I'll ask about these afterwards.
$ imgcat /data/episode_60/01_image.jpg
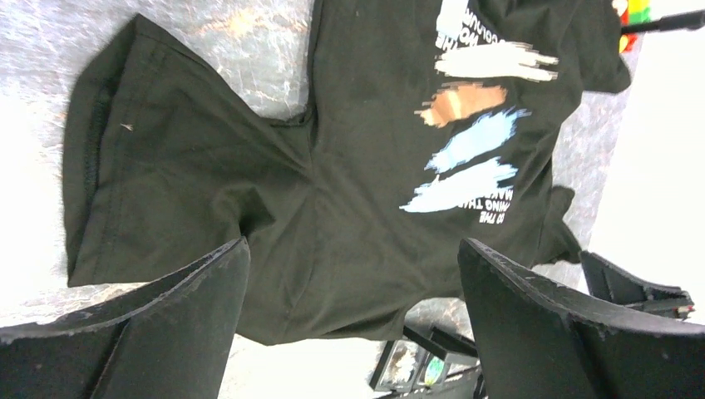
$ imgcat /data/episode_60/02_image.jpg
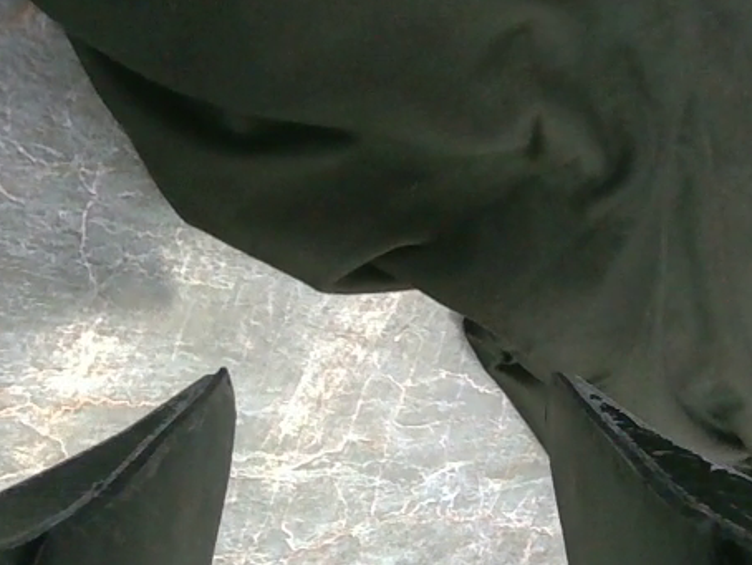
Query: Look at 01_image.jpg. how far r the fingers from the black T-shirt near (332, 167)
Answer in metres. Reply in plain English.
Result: It measures 0.168 meters.
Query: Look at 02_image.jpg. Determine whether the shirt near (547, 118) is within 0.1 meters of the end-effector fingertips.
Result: Yep
